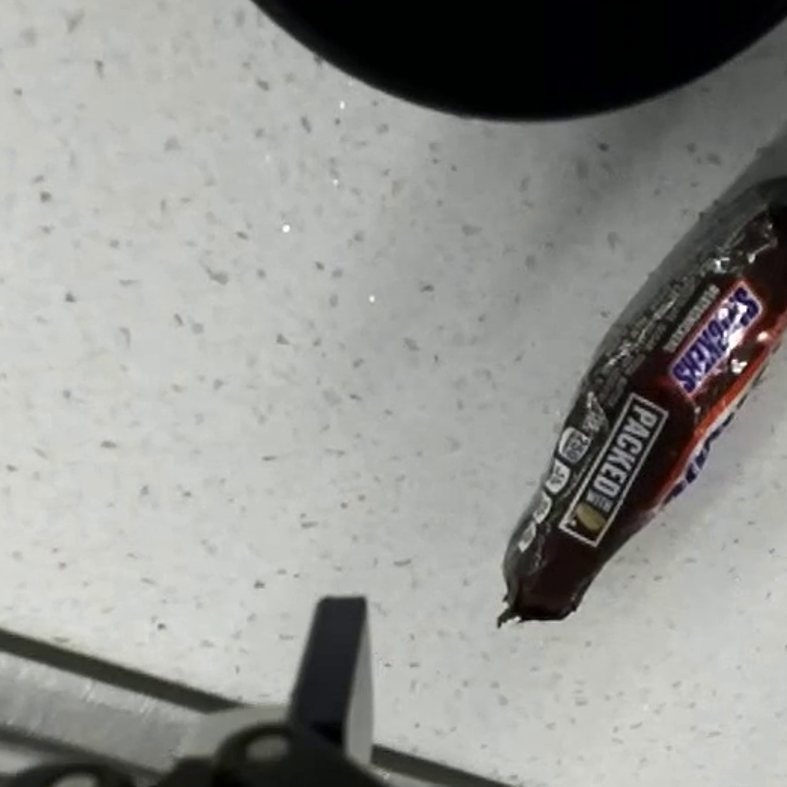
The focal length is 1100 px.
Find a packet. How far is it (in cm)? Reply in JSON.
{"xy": [676, 384], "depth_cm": 24.0}
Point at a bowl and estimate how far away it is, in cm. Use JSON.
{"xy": [531, 41], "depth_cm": 16.6}
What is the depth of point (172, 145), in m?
0.21
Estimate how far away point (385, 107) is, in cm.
21.5
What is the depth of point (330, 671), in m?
0.13
